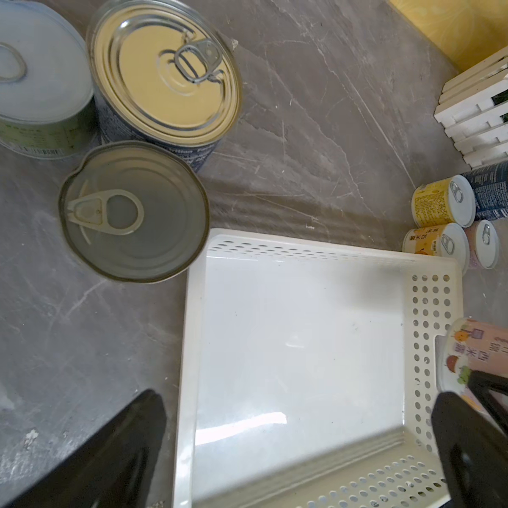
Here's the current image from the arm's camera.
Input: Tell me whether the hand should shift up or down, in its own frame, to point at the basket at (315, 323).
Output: down
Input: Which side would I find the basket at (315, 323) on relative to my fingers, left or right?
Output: right
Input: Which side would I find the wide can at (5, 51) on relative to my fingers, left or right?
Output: left
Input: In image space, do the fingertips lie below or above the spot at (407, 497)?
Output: above
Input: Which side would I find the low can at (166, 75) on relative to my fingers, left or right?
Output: left
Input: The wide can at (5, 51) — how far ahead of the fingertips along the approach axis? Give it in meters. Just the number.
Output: 0.135
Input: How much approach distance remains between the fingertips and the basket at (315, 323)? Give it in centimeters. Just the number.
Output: 20.1
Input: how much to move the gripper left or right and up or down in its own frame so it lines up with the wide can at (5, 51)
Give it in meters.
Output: left 0.170 and up 0.108
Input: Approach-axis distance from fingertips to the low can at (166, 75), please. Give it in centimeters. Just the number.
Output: 13.2
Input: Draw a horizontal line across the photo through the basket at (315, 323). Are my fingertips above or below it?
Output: below
